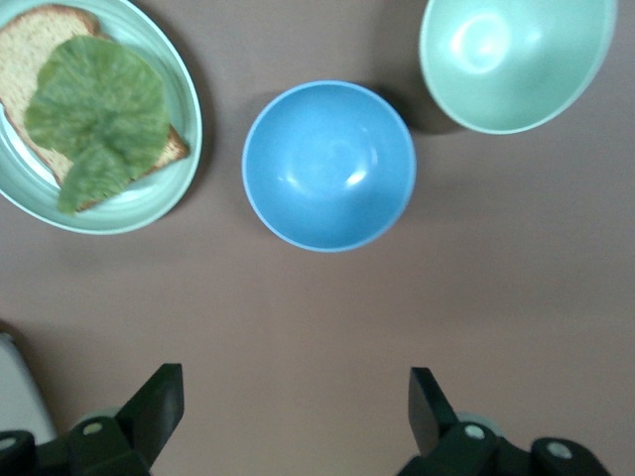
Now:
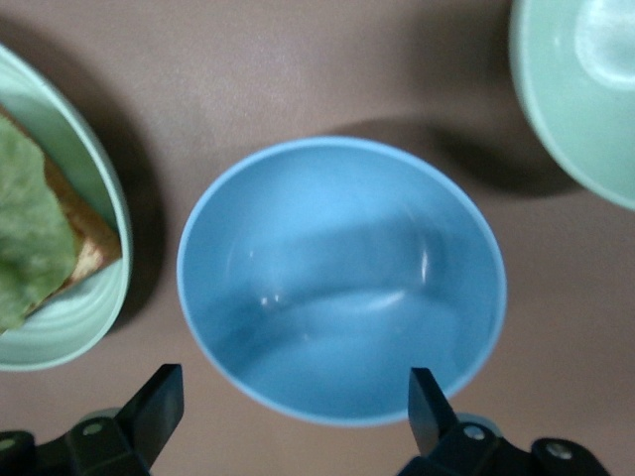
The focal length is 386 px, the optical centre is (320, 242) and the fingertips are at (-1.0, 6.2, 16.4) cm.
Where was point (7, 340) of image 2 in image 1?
[88, 217]
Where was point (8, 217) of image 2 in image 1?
[126, 119]
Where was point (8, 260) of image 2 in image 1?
[118, 148]
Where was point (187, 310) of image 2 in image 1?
[246, 178]
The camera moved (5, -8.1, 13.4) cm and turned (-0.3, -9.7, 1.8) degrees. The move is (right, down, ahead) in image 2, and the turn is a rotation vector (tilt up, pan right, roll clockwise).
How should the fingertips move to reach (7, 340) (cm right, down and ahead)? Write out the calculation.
Same point in image 1: (88, 217)
Lens distortion: small
With the camera's turn undone = (88, 217) rotated by (0.3, 9.7, -1.8) degrees = (169, 223)
Disparity in x = 169 - 7 = 162 px
Pixels from centre = 169 - 320 = -151 px
Depth = (focal length * move right - pixels from centre * move ahead) / disparity = (386 * 5 - (-151) * 13.4) / 162 = (1930 - (-2023.4)) / 162 = 3953.4 / 162 = 24.4 cm
Right of the camera: about -20.0 cm
Down from the camera: about 6.3 cm
Offset = (right, down, depth) - fingertips = (-20.0, 6.3, 24.4) - (-1.0, 6.2, 16.4) = (-19.0, 0.1, 8.0) cm
If I closed now, would that point be between the fingertips? no
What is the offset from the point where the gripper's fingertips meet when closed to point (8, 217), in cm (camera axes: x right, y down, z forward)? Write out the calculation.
Same point in image 1: (126, 119)
Lens distortion: small
With the camera's turn undone = (126, 119) rotated by (0.3, 9.7, -1.8) degrees = (198, 130)
Disparity in x = 198 - 8 = 190 px
Pixels from centre = 198 - 320 = -122 px
Depth = (focal length * move right - pixels from centre * move ahead) / disparity = (386 * 5 - (-122) * 13.4) / 190 = (1930 - (-1634.8)) / 190 = 3564.8 / 190 = 18.8 cm
Right of the camera: about -15.4 cm
Down from the camera: about -1.2 cm
Offset = (right, down, depth) - fingertips = (-15.4, -1.2, 18.8) - (-1.0, 6.2, 16.4) = (-14.4, -7.4, 2.4) cm
If I closed now, would that point be between the fingertips? no
